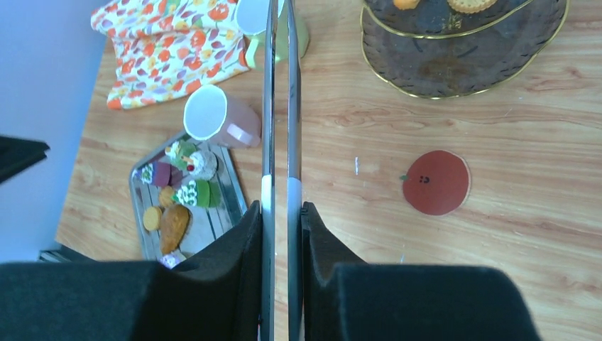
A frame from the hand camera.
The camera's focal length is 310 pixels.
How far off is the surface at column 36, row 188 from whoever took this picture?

In this image, the depth of the surface at column 36, row 188 is roughly 29.3 inches.

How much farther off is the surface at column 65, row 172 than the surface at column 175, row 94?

From the viewpoint, the surface at column 65, row 172 is farther than the surface at column 175, row 94 by approximately 6.8 inches.

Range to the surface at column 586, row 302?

From the lens, the surface at column 586, row 302 is about 12.5 inches away.

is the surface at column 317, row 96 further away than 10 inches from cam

Yes.

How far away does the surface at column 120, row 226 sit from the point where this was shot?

The distance from the camera to the surface at column 120, row 226 is 25.8 inches.

